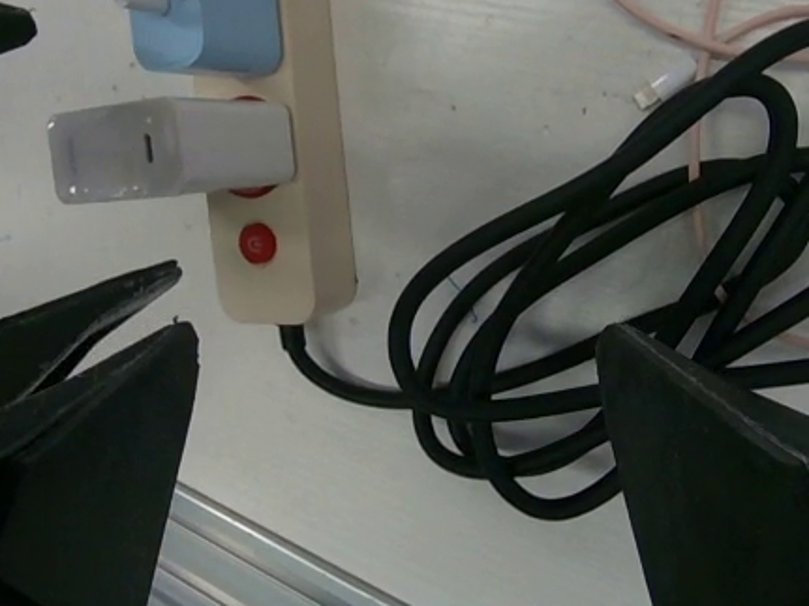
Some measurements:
> Is the blue charger neither right of the centre nor in the exact middle of the photo?
yes
> Which way should I push the white charger block at (x=152, y=147) to get it farther from the power strip: right or left, from the camera's view?
left
> Which half of the photo should I crop off to remove the blue charger, right or left?
left
> From the camera's view, to catch the white charger block at (x=152, y=147) before it topples sideways into the power strip, put the support on its right or left side?
right
